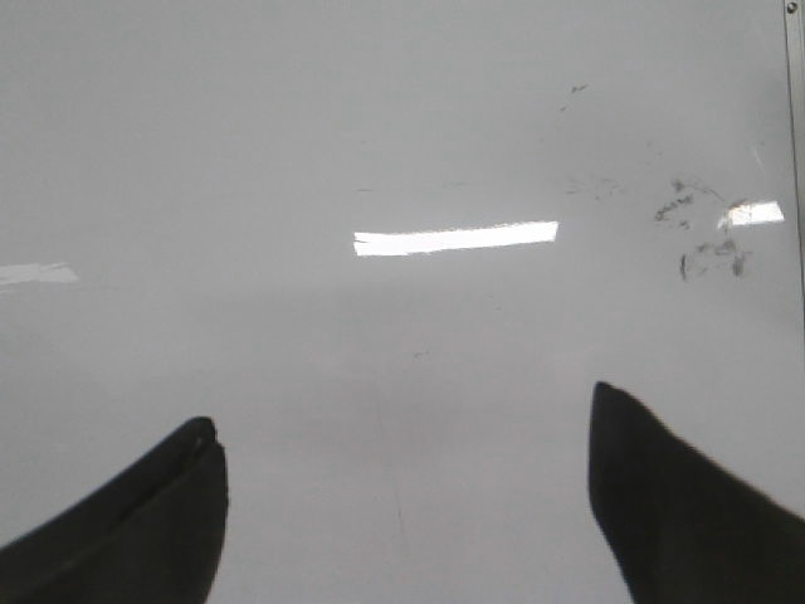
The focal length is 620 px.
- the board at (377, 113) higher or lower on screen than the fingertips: higher
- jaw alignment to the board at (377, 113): left 1.7 centimeters and up 3.9 centimeters
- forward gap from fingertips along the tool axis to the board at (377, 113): 27.6 centimeters
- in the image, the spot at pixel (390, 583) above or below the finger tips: below
